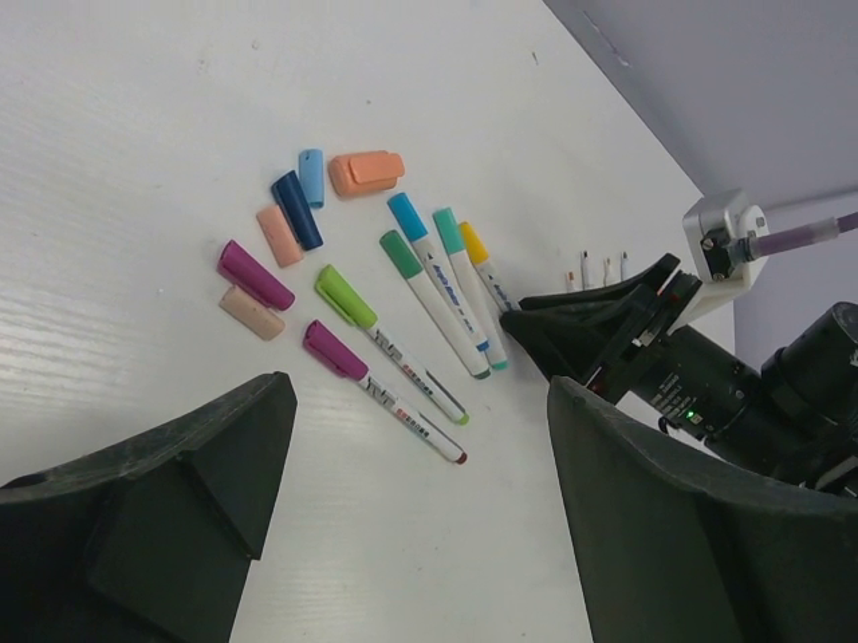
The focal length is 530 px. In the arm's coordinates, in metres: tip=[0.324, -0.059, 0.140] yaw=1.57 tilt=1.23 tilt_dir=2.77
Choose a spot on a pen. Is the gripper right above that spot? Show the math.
Pen: pixel (319, 340)
Where the gripper would land: (222, 397)
Gap right in the image ≈ 0.045 m
Gap up in the image ≈ 0.031 m
Image right, in the arm's axes = (cos(yaw), sin(yaw)) = (cos(1.57), sin(1.57)) = (0.001, 1.000)
Image up, in the arm's axes = (-sin(yaw), cos(yaw)) = (-1.000, 0.001)
Move = gap right · image right + gap up · image up = 0.045 · (0.001, 1.000) + 0.031 · (-1.000, 0.001) = (-0.031, 0.045) m
Goal = tip + move = (0.324, -0.059) + (-0.031, 0.045) = (0.293, -0.014) m
Length of the move = √((-0.031)² + 0.045²) = 0.055 m
Lined up (within 0.02 m)? 0.055 ≥ 0.02, so no
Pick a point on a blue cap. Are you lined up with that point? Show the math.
Blue cap: pixel (400, 206)
Where the gripper would land: (222, 397)
Gap right in the image ≈ 0.099 m
Gap up in the image ≈ 0.122 m
Image right, in the arm's axes = (cos(yaw), sin(yaw)) = (cos(1.57), sin(1.57)) = (0.001, 1.000)
Image up, in the arm's axes = (-sin(yaw), cos(yaw)) = (-1.000, 0.001)
Move = gap right · image right + gap up · image up = 0.099 · (0.001, 1.000) + 0.122 · (-1.000, 0.001) = (-0.122, 0.099) m
Goal = tip + move = (0.324, -0.059) + (-0.122, 0.099) = (0.202, 0.040) m
Length of the move = √((-0.122)² + 0.099²) = 0.157 m
Lined up (within 0.02 m)? 0.157 ≥ 0.02, so no
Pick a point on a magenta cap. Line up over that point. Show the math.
Magenta cap: pixel (236, 264)
Where the gripper would land: (222, 397)
Gap right in the image ≈ -0.003 m
Gap up in the image ≈ 0.062 m
Image right, in the arm's axes = (cos(yaw), sin(yaw)) = (cos(1.57), sin(1.57)) = (0.001, 1.000)
Image up, in the arm's axes = (-sin(yaw), cos(yaw)) = (-1.000, 0.001)
Move = gap right · image right + gap up · image up = -0.003 · (0.001, 1.000) + 0.062 · (-1.000, 0.001) = (-0.062, -0.003) m
Goal = tip + move = (0.324, -0.059) + (-0.062, -0.003) = (0.262, -0.062) m
Length of the move = √((-0.062)² + (-0.003)²) = 0.062 m
Already lined up (within 0.02 m)? 0.062 ≥ 0.02, so no
